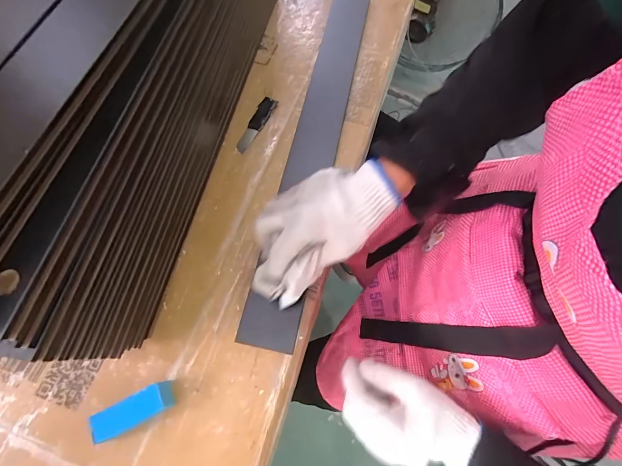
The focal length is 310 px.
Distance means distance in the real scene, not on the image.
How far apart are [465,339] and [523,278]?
93 mm

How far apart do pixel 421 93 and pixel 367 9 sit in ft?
3.924

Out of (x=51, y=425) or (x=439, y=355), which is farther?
(x=439, y=355)

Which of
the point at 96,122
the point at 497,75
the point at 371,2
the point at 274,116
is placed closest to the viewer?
the point at 96,122

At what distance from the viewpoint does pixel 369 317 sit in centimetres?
50.7

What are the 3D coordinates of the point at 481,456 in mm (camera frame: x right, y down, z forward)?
(161, 212, 291)

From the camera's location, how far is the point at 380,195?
296mm

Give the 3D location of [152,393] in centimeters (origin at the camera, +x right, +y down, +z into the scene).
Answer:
(-14.9, 15.0, 28.9)

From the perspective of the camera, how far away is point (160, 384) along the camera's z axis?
29.5 cm

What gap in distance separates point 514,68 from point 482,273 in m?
0.192

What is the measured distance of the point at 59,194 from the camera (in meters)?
0.215

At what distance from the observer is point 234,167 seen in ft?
1.380

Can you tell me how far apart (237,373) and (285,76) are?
0.424 m

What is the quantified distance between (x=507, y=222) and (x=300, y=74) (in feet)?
1.194

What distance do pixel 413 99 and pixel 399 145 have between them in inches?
52.92

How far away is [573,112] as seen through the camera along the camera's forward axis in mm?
207

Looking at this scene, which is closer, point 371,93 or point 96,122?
point 96,122

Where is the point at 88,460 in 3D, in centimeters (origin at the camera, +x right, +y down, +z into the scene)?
(-20.8, 21.2, 28.8)

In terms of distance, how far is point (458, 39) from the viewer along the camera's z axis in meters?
1.209

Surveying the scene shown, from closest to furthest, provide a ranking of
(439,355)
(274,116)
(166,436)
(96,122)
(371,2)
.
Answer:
(96,122), (166,436), (439,355), (274,116), (371,2)

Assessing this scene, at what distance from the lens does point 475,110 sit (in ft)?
0.921

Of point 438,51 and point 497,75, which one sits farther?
point 438,51

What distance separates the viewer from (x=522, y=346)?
29.4cm
